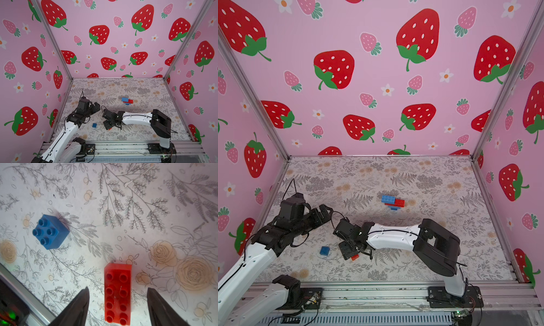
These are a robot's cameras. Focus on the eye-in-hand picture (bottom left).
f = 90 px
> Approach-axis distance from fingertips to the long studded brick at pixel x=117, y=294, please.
7 mm.
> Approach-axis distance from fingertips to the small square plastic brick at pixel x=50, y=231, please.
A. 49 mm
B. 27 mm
A
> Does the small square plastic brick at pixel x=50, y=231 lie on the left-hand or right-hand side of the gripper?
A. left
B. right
A
